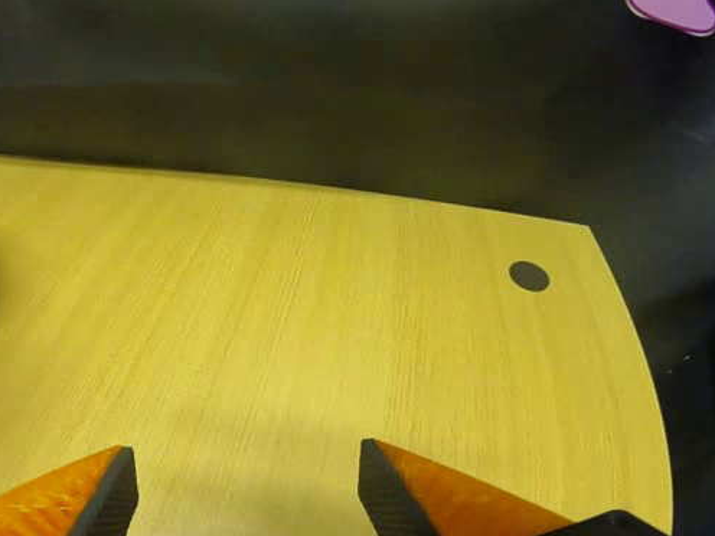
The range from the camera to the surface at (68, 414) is 33 centimeters.
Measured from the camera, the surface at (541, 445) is 37 centimeters away.
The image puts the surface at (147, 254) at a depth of 49 centimeters.
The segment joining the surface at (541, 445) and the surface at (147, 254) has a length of 47 centimeters.
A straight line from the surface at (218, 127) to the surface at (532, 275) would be 45 centimeters long.
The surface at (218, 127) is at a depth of 55 centimeters.
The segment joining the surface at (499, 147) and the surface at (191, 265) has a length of 41 centimeters.
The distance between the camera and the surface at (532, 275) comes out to 55 centimeters.
